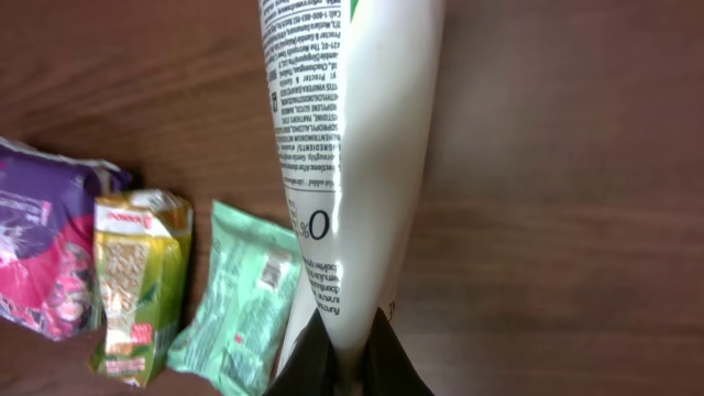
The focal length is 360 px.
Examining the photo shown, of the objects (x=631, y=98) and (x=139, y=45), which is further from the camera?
(x=139, y=45)

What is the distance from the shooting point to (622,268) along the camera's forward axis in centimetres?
20.6

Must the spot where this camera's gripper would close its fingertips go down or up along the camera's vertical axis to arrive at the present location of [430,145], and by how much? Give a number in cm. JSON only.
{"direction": "up", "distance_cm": 6.7}

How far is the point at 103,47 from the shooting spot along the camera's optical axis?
291 mm

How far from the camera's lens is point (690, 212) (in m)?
0.196

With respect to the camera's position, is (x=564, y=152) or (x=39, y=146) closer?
(x=564, y=152)

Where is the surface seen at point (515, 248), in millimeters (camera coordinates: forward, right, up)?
(219, 103, -32)

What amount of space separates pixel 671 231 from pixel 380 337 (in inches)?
8.44

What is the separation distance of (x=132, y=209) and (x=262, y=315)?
116mm

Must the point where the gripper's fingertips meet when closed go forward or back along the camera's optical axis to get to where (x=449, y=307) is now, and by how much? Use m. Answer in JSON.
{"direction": "forward", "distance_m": 0.137}

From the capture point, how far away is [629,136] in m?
0.201

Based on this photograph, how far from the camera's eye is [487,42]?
0.712 feet

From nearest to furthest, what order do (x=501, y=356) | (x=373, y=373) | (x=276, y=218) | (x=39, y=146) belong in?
1. (x=373, y=373)
2. (x=501, y=356)
3. (x=276, y=218)
4. (x=39, y=146)

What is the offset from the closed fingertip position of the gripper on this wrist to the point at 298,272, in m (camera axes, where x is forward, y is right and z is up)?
(0.145, -0.033, -0.016)

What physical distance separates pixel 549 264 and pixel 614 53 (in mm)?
127

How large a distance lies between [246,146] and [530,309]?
22.0 centimetres

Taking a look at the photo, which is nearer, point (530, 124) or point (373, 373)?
point (373, 373)

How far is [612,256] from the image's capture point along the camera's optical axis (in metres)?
0.206

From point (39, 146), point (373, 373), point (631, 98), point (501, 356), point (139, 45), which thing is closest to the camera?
point (373, 373)

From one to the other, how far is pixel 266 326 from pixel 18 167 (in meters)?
0.208

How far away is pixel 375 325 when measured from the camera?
0.260 feet

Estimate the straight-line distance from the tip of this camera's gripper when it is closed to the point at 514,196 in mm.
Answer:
164

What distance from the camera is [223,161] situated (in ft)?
0.880

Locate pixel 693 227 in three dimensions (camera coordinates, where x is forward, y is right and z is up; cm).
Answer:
(19.6, 19.1, -1.7)

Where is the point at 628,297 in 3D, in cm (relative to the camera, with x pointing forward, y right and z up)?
(20.5, 16.3, -5.9)

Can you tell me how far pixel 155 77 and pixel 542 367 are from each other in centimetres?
34.4

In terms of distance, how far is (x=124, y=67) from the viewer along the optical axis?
287mm
